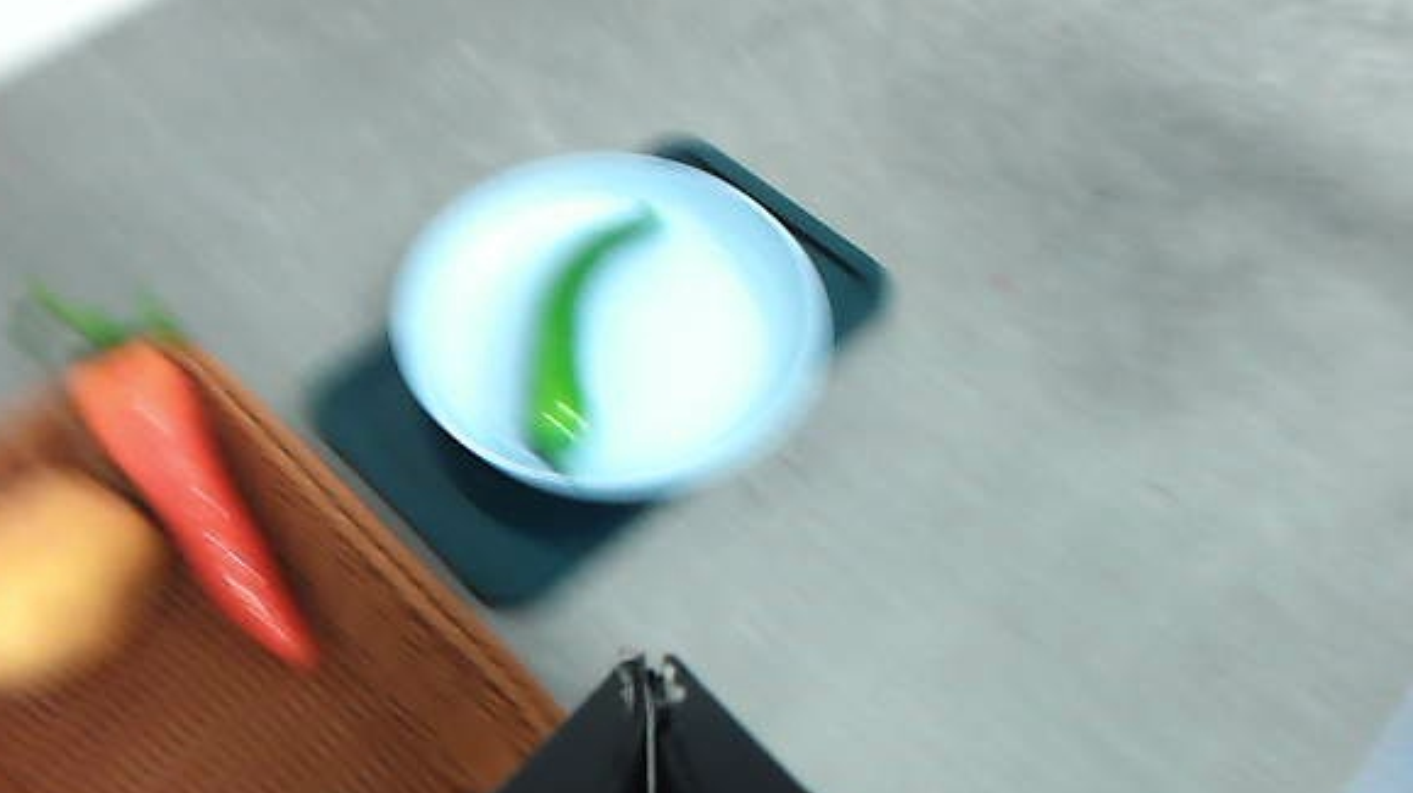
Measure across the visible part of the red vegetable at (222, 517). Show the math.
Real size ≈ 14.7 cm
Opposite edges: (105, 353), (316, 649)
Size in the image = √((316 - 105)² + (649 - 353)²) = 364 px
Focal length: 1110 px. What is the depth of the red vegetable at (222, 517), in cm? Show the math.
Depth = focal length × real size / size in the image = 1110 × 14.7 / 364 = 44.8 cm
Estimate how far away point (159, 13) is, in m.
0.70
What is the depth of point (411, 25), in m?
0.69
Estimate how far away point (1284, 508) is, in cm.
50.0
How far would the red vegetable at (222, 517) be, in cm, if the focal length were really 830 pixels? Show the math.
Depth = focal length × real size / size in the image = 830 × 14.7 / 364 = 33.5 cm
